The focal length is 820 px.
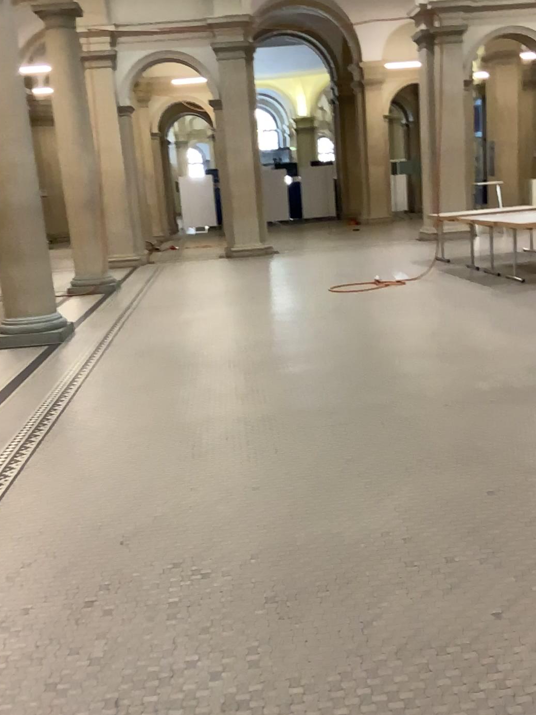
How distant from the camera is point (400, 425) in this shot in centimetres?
474

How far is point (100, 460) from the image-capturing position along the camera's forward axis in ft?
15.0

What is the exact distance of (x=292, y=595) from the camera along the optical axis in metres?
2.96

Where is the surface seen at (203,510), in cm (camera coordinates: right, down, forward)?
(-29, 70, 378)

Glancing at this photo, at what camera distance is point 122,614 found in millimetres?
2921

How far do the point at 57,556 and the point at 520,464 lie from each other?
222 centimetres

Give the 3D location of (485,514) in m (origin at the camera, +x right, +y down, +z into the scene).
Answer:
(0.93, 0.67, 3.50)

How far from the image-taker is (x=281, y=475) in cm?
413

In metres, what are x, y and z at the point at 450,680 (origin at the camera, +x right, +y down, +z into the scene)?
(0.53, 0.94, 2.40)

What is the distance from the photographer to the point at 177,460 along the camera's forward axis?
14.7 feet

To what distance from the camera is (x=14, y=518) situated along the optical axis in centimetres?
387

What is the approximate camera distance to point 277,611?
2.86m

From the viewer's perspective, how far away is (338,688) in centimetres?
241
